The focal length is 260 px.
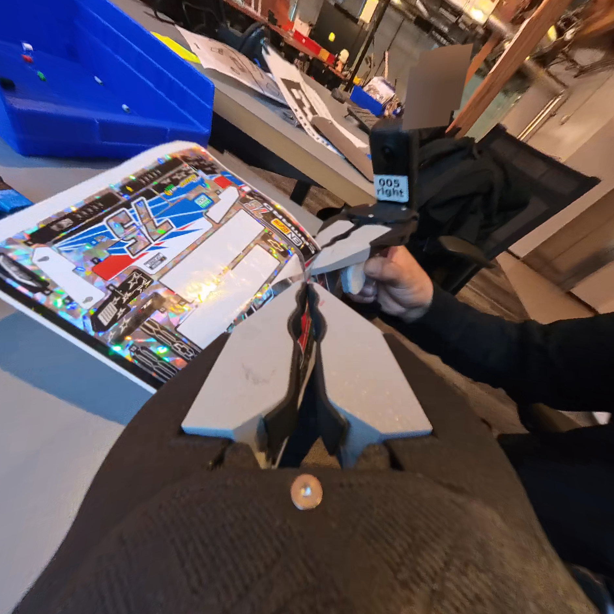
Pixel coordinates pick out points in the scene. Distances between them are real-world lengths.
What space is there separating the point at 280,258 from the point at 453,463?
0.17 m

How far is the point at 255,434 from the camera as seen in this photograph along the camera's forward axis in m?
0.07

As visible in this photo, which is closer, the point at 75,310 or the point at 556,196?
the point at 75,310

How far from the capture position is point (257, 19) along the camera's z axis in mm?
2538

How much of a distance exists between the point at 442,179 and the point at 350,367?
96.9cm

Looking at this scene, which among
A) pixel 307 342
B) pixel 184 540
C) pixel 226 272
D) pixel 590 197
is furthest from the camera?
pixel 590 197

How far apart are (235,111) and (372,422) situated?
0.50 metres

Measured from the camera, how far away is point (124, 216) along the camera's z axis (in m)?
0.16

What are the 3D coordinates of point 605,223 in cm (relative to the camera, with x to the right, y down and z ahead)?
(505.1, -141.4, 440.5)

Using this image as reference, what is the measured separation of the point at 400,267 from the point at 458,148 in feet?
2.78

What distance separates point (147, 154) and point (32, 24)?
16.28 inches

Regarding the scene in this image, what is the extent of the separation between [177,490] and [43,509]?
129 mm

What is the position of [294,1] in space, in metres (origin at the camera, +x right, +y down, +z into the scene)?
(-0.227, -5.631, 4.898)

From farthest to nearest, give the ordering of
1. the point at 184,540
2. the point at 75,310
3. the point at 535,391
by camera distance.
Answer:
the point at 535,391
the point at 75,310
the point at 184,540

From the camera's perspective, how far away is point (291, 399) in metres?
0.07

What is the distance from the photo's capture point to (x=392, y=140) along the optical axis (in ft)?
0.82

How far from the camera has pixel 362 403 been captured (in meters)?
0.07

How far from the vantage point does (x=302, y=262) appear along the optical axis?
216 mm

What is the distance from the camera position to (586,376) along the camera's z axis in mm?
309

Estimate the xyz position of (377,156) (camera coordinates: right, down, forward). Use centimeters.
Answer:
(7.3, -15.5, 27.2)

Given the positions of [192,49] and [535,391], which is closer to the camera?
[535,391]

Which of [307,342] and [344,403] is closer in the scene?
[344,403]

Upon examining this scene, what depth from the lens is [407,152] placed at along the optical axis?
9.97 inches
